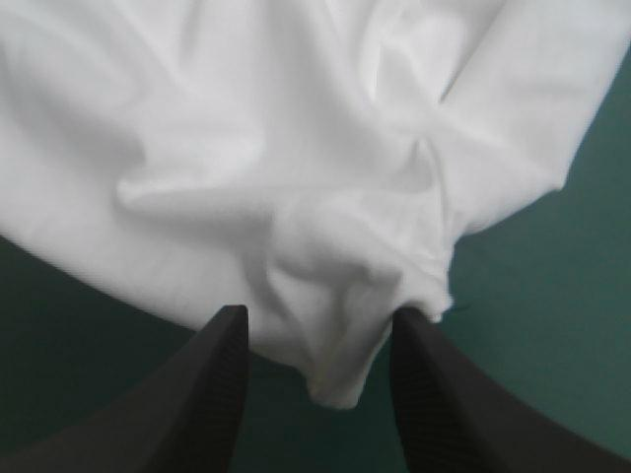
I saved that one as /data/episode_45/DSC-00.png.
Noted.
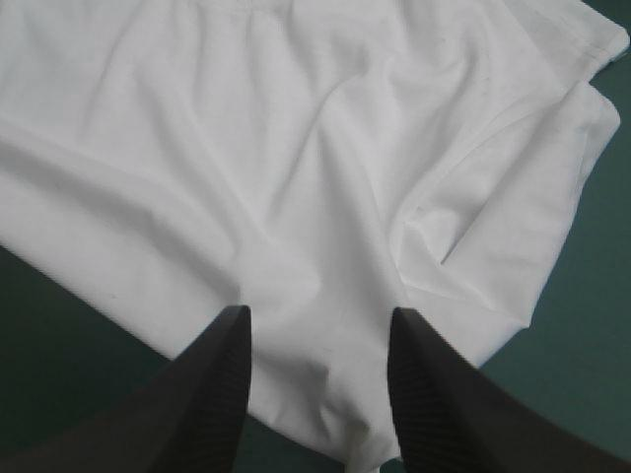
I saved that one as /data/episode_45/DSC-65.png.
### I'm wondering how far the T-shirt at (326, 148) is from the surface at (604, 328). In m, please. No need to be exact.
0.18

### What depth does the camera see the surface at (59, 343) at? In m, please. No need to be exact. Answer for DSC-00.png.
0.20

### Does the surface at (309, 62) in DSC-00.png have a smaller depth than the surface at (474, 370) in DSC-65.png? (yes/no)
no

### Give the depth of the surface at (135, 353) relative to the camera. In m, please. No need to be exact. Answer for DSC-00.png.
0.20

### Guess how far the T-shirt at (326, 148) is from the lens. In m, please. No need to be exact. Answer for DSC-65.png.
0.29

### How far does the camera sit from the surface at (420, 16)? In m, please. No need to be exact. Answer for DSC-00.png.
0.19

